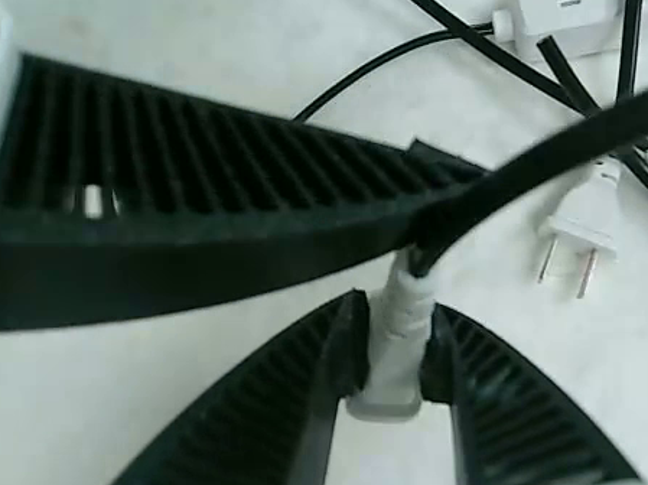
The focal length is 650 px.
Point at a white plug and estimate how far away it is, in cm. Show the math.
Position in the image: (393, 361)
Endpoints: (370, 331), (425, 342)
Size in pixels = sqrt((425 - 370)^2 + (342 - 331)^2) = 56 px
True size: about 1.1 cm
Distance = focal length * true size / size in pixels = 650 * 1.1 / 56 = 12.8 cm
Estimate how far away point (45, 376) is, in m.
0.201
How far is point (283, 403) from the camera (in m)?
0.100
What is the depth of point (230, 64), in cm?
24.8
